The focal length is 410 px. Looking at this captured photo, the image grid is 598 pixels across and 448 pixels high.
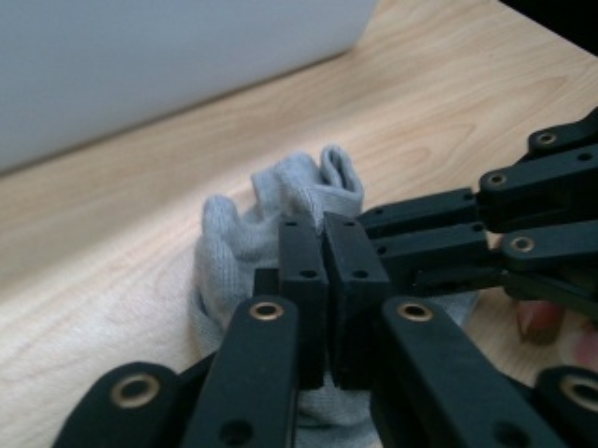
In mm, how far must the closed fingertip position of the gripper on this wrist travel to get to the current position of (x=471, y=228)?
46

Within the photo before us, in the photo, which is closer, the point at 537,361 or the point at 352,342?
the point at 352,342

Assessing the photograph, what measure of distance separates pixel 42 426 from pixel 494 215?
5.52 inches

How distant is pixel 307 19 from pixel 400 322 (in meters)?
0.175

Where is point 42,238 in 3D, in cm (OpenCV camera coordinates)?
(-8.4, 0.5, 12.7)

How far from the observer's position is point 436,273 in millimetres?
119

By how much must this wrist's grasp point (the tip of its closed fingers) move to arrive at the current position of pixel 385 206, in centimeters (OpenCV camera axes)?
(2.2, -1.3, 0.8)

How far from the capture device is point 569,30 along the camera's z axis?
16.82 inches

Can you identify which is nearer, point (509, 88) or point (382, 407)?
point (382, 407)

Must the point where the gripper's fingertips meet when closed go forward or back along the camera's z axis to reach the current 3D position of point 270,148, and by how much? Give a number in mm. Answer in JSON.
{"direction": "forward", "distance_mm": 70}

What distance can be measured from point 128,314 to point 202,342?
0.028 metres

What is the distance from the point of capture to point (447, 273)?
118mm

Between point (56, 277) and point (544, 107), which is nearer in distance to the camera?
point (56, 277)

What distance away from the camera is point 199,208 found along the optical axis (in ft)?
0.498

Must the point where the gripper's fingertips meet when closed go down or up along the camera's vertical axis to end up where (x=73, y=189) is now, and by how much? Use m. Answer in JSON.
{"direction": "up", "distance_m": 0.020}

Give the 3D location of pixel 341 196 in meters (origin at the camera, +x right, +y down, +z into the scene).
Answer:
(0.013, -0.009, 0.129)

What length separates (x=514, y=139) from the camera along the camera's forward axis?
0.246 metres

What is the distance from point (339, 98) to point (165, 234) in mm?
131

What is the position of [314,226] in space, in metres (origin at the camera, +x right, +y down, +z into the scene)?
(0.004, 0.001, 0.104)

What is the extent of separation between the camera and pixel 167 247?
0.450ft

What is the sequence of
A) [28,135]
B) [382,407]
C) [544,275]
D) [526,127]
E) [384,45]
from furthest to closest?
1. [384,45]
2. [526,127]
3. [28,135]
4. [544,275]
5. [382,407]

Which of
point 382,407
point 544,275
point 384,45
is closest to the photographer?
point 382,407

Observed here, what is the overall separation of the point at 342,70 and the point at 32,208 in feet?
0.604

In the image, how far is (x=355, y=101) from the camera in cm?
22.6

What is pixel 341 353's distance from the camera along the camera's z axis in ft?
0.257

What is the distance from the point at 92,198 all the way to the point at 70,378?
0.209 feet

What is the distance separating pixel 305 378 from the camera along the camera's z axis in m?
0.078
